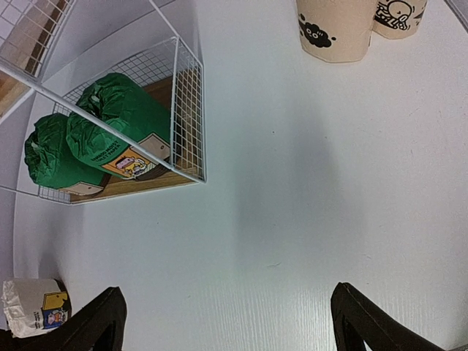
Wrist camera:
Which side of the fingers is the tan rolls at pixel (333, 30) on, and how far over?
Right: 12.6 cm.

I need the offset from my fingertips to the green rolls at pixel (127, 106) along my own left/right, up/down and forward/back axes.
Left: 10.4 cm / up: 4.5 cm / forward: 19.2 cm.

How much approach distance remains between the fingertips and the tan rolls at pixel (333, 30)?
About 23.3 cm.

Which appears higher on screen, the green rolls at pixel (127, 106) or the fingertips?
The green rolls at pixel (127, 106).

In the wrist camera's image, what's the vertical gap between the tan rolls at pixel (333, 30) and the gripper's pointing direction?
Up: 13.3 cm.

